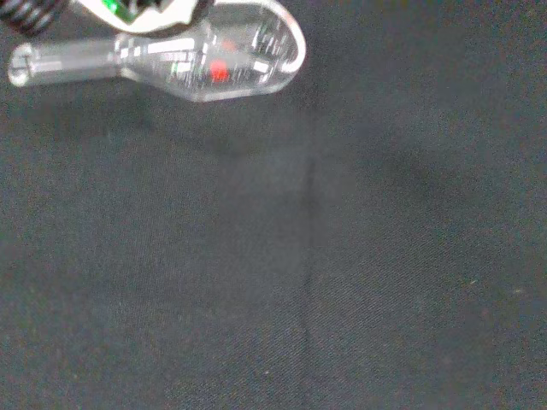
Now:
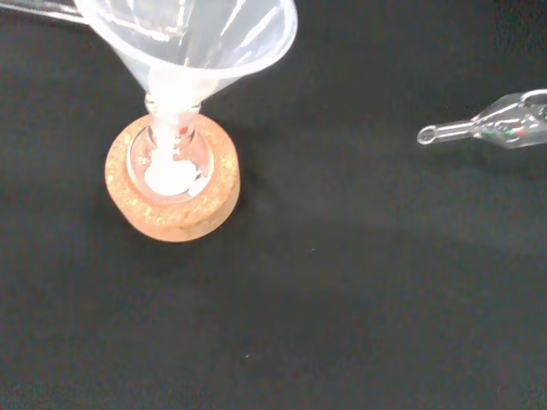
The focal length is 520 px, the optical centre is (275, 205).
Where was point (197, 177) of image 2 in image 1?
out of view
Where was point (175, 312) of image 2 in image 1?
out of view
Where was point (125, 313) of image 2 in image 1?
out of view
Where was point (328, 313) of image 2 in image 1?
out of view
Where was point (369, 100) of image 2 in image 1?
out of view
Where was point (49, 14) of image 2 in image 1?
out of view
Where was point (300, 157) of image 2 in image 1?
out of view
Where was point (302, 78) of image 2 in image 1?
out of view
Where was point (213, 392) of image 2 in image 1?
out of view
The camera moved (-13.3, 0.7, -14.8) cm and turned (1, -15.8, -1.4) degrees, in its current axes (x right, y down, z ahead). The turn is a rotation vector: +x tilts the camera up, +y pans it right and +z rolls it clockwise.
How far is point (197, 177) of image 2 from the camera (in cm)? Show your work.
Match in image 1: out of view, so can't triangulate
Depth ≈ 30.4 cm
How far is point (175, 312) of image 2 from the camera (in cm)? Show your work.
Match in image 1: out of view, so can't triangulate
Depth ≈ 30.9 cm
